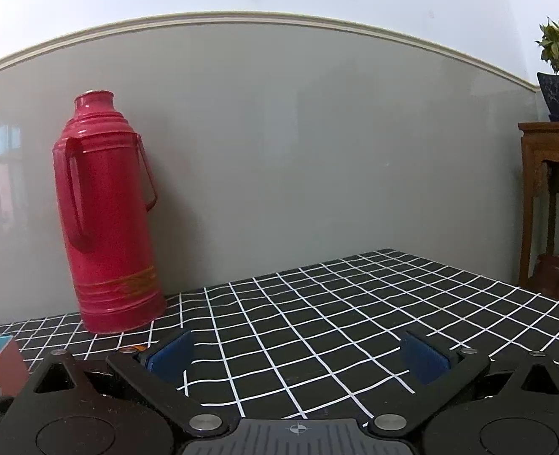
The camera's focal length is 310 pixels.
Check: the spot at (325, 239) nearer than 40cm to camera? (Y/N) N.
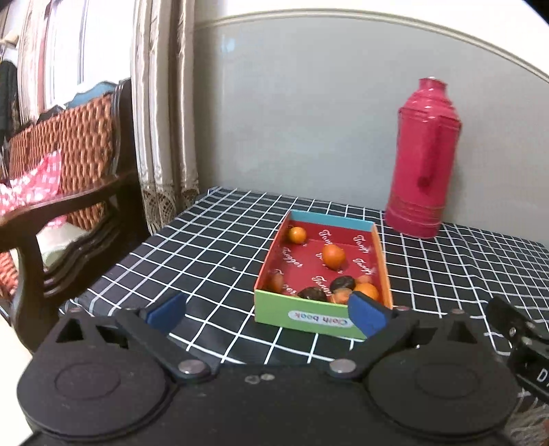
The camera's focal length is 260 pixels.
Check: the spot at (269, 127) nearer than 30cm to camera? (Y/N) N.
